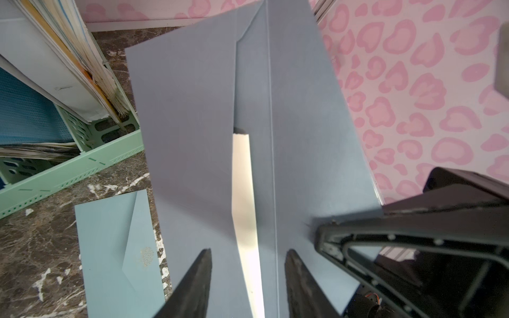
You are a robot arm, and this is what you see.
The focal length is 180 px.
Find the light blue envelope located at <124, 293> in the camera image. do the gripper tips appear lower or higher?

higher

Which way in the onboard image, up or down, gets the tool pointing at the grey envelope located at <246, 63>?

up

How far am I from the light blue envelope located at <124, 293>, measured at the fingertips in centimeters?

34.2 cm

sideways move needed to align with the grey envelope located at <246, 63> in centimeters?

left by 0.1 cm

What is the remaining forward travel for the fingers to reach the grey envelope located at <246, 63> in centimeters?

4.0 cm

